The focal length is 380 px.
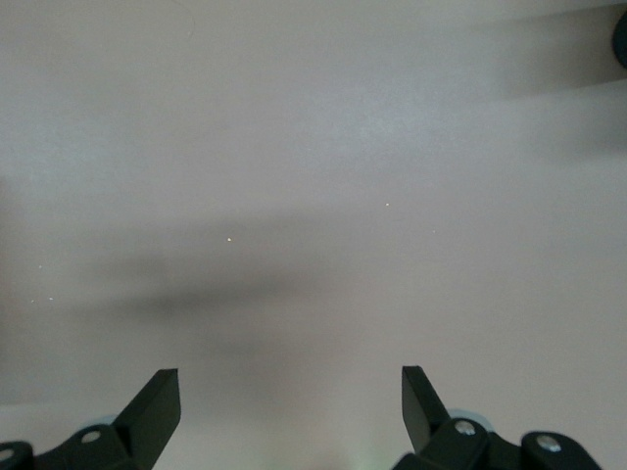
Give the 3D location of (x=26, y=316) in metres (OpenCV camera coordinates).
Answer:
(-0.483, 0.134, 0.627)

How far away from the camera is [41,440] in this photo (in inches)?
26.45

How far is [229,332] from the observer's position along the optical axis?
61.7cm

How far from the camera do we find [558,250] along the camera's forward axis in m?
0.569

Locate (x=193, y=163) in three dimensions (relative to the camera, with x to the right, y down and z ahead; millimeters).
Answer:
(-184, -110, 567)

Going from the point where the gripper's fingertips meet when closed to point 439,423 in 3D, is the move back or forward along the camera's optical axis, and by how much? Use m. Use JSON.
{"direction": "back", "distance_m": 0.050}

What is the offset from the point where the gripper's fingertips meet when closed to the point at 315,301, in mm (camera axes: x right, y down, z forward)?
(11, 42, 437)

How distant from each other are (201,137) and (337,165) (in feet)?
0.675

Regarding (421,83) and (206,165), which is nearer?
(421,83)

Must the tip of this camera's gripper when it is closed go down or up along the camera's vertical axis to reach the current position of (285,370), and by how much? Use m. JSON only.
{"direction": "down", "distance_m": 0.162}

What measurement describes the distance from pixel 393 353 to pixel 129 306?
1.431ft

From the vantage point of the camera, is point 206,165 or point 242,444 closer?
point 206,165

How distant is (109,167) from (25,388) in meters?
0.421

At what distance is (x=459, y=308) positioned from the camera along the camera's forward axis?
0.593 meters

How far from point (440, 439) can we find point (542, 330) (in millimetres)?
594

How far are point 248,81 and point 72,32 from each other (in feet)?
0.856

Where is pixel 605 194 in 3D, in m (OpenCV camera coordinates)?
(0.425, -0.062, 0.551)

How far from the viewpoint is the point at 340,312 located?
1.979 feet

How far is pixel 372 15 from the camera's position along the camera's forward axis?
0.518 m

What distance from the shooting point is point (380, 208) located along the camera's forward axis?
1.865 ft

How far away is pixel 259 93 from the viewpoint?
544 mm

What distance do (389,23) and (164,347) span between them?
23.79 inches

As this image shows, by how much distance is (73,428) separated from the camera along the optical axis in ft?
2.181

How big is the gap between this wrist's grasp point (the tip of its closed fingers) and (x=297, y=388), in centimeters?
50.7

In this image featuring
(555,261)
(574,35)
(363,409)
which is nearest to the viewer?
(574,35)

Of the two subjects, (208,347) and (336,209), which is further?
(208,347)

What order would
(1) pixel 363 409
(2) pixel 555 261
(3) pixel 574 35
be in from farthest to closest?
(1) pixel 363 409
(2) pixel 555 261
(3) pixel 574 35
